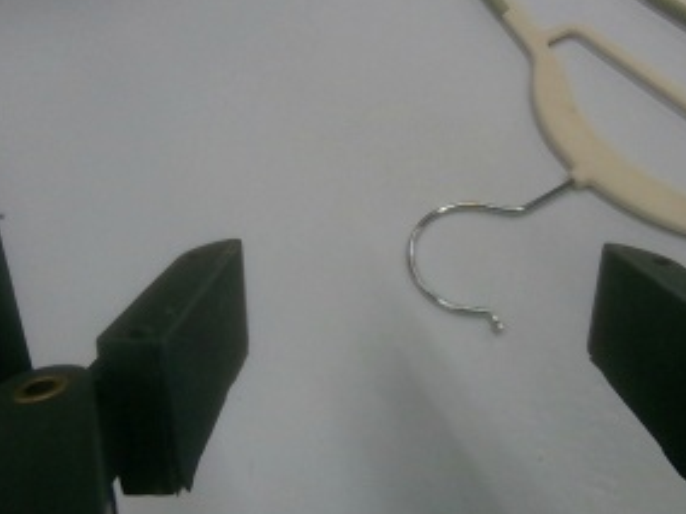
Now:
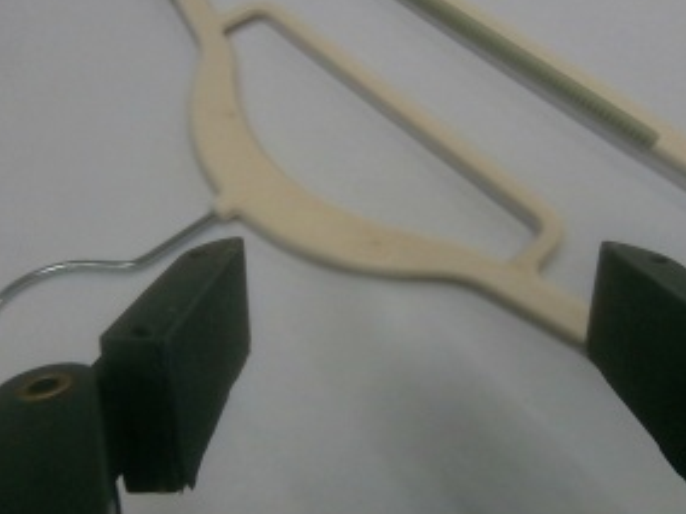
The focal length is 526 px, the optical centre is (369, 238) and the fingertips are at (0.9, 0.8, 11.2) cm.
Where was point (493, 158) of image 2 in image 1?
out of view
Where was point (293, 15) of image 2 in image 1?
[602, 37]
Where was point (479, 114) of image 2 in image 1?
out of view
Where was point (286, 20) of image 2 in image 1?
[597, 40]
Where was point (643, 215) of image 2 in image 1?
out of view
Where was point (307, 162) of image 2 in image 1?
[636, 153]
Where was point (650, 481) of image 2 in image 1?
out of view
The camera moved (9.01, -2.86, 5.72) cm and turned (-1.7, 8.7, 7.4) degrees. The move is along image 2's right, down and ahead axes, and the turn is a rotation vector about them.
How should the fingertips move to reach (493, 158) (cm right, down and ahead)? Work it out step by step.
Match in image 1: out of view, so can't triangulate
Estimated depth ≈ 17.2 cm
Right of the camera = (x - centre x) · depth / focal length = (493 - 369) · 17.2 / 526 = 4.1 cm
Down from the camera = (y - centre y) · depth / focal length = (158 - 238) · 17.2 / 526 = -2.6 cm
From the fingertips = (right, down, depth) - fingertips = (4.1, -2.6, 17.2) - (0.9, 0.8, 11.2) = (3.2, -3.4, 6.0) cm
Between the fingers? no
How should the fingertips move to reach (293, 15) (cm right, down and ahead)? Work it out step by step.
Match in image 1: (602, 37)
Lens distortion: small
Corrected for the turn = (602, 37) rotated by (1.7, -8.7, -7.4) degrees = (487, 7)
Parallax in x = 487 - 293 = 194 px
Pixels from centre = 487 - 369 = 118 px
Depth = (focal length · move right - pixels from centre · move ahead) / parallax = (526 · 9.01 - 118 · 5.72) / 194 = (4739.26 - 674.96) / 194 = 4064.3 / 194 = 20.9 cm
Right of the camera = (x - centre x) · depth / focal length = (293 - 369) · 20.9 / 526 = -3.0 cm
Down from the camera = (y - centre y) · depth / focal length = (15 - 238) · 20.9 / 526 = -8.9 cm
From the fingertips = (right, down, depth) - fingertips = (-3.0, -8.9, 20.9) - (0.9, 0.8, 11.2) = (-3.9, -9.7, 9.7) cm
Between the fingers? no
